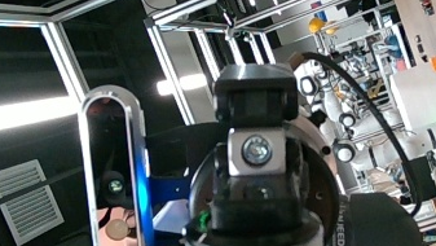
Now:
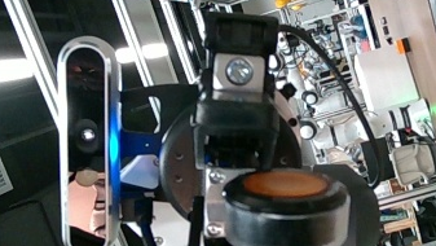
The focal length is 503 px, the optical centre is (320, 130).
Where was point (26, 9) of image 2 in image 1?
[68, 49]
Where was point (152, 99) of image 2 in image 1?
moved
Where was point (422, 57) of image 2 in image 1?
out of view
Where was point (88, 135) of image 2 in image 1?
moved
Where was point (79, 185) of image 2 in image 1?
moved
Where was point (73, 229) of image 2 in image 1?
moved
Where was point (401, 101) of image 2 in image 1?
out of view
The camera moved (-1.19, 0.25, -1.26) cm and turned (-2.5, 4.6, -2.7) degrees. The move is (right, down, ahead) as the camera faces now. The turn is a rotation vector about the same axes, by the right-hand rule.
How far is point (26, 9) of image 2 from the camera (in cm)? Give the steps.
Match in image 1: (68, 49)
Lens distortion: small
Without the rotation = (68, 49) rotated by (2.5, -4.6, 2.7) degrees = (18, 9)
Shift in x = 18 - 26 = -8 px, too small to triangulate
Depth ≈ 130.9 cm
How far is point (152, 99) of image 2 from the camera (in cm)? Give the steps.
Match in image 1: it moved, so can't triangulate
Depth ≈ 27.9 cm
